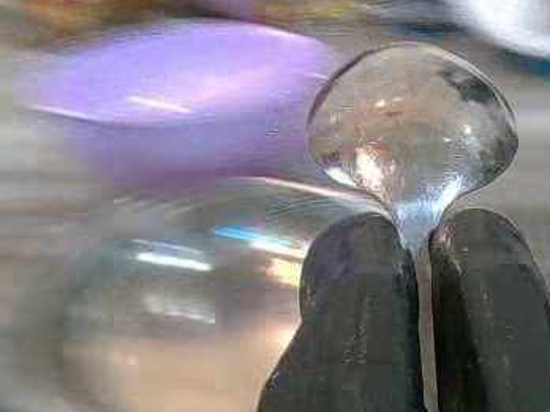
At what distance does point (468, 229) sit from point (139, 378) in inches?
6.60

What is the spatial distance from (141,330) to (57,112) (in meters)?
0.11

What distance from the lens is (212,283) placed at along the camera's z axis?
267 millimetres

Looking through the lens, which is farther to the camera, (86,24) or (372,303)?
(86,24)

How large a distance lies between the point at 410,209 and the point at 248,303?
15.3 centimetres

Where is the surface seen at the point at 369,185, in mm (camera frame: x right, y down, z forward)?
(17, -4, 116)

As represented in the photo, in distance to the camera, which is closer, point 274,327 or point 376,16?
point 274,327

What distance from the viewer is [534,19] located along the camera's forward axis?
0.44 metres

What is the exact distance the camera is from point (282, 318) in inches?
9.65

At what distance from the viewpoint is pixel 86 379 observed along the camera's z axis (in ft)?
0.74

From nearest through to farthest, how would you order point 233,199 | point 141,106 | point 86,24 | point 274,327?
point 274,327 < point 233,199 < point 141,106 < point 86,24

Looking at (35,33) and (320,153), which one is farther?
(35,33)

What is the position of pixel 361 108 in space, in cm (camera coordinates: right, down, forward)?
(1.7, -2.0, 12.5)

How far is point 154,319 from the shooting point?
0.25 m

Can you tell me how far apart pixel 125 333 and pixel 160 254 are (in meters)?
0.04

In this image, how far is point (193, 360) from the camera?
23.3cm

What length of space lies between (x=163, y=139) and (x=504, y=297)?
0.23 metres

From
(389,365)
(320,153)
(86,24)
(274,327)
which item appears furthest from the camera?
(86,24)

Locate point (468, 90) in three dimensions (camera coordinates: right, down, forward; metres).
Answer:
(0.038, -0.023, 0.122)

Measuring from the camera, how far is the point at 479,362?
0.203 ft

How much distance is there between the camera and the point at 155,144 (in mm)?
286

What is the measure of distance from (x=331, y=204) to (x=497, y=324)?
0.673 feet

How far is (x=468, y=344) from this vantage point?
0.213ft
